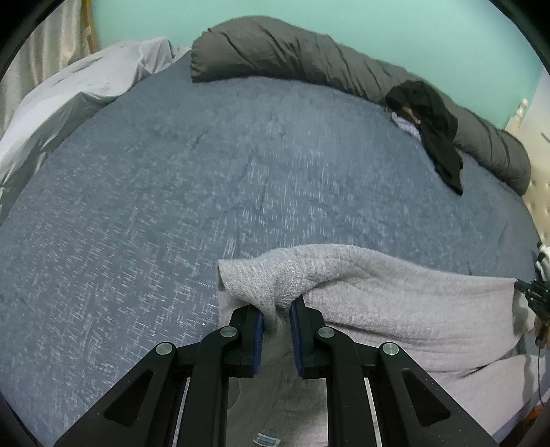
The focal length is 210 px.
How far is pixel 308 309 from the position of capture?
9.9 centimetres

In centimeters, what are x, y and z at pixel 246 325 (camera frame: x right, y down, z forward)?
(-1.2, 3.8, 8.3)

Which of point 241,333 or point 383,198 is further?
point 383,198

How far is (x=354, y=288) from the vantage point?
15.3cm

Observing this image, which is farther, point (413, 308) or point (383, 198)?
point (383, 198)

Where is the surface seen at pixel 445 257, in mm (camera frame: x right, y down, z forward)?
(303, 40, 285)

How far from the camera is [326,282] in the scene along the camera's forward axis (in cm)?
14.2

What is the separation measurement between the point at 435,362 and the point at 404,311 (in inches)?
3.05

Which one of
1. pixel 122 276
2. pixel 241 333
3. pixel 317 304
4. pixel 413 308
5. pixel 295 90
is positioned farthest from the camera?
pixel 295 90

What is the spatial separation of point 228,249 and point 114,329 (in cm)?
16.2

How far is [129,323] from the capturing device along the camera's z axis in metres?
0.167

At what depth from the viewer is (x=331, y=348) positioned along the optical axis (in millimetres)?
67

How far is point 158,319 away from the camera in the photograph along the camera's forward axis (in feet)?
0.586

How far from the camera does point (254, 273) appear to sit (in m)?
0.110

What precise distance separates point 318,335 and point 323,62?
0.750m

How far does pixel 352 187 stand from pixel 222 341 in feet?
1.054

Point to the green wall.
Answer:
[378,24]

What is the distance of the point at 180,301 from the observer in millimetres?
194
